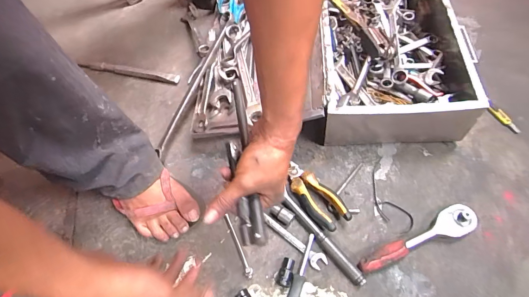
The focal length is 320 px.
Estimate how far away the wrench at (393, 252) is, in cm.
50.5
